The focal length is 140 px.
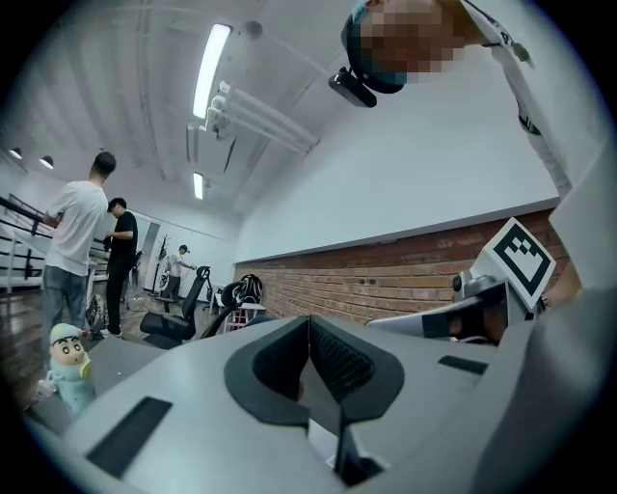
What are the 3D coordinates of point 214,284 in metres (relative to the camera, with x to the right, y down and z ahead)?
(-2.753, 1.177, 3.848)

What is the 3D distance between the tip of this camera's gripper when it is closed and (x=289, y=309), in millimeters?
1457

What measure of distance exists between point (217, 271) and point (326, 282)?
440.0 cm

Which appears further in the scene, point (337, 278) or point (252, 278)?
point (252, 278)

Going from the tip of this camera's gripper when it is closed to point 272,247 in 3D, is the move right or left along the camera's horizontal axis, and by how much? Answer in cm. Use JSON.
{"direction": "left", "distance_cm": 45.2}

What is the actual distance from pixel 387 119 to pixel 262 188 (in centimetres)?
303.8

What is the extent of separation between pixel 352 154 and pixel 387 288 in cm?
104.4

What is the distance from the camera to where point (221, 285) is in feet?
12.833

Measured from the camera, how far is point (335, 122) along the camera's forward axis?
1.456 metres

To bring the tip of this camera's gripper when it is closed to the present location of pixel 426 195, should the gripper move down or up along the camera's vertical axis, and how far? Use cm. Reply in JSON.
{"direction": "up", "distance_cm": 28.5}

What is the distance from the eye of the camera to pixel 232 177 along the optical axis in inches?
121.67

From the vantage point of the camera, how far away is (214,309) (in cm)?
340.9

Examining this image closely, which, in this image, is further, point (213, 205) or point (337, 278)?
point (213, 205)

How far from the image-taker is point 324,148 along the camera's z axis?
148.6cm

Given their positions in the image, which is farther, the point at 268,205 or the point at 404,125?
the point at 268,205

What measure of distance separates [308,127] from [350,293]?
223.1cm

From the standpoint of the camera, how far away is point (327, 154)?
4.542 ft

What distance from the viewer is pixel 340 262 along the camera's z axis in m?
1.063

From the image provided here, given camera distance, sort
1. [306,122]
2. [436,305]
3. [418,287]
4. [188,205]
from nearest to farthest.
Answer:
[436,305], [418,287], [306,122], [188,205]

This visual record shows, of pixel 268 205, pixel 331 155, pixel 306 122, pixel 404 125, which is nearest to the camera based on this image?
pixel 404 125

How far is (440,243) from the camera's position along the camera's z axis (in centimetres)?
56.6

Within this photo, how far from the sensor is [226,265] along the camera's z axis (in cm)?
444.5

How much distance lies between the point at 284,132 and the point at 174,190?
178.87 inches

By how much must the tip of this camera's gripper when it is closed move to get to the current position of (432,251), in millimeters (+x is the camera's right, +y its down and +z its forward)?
(610, -21, 480)

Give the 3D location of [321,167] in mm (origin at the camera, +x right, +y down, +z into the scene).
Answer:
(151, -803, 1404)

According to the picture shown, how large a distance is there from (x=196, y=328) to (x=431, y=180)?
372.5cm

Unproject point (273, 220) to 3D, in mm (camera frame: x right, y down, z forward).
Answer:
(-498, -360, 2111)
